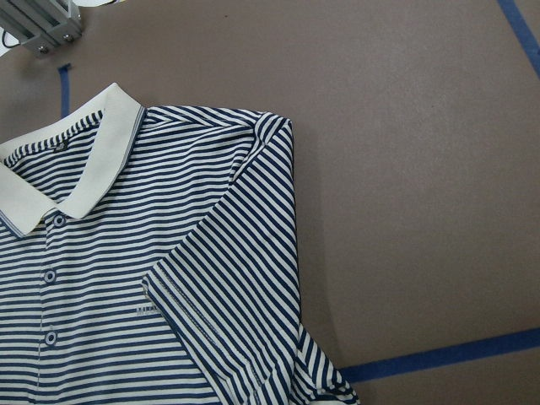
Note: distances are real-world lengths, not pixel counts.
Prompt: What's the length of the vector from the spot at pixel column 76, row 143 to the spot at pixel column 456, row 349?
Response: 13.8 inches

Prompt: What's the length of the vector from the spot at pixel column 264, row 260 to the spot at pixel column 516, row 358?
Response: 6.4 inches

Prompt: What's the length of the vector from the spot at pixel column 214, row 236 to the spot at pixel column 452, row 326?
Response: 6.8 inches

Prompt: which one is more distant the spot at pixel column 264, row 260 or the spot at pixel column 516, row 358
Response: The spot at pixel column 264, row 260

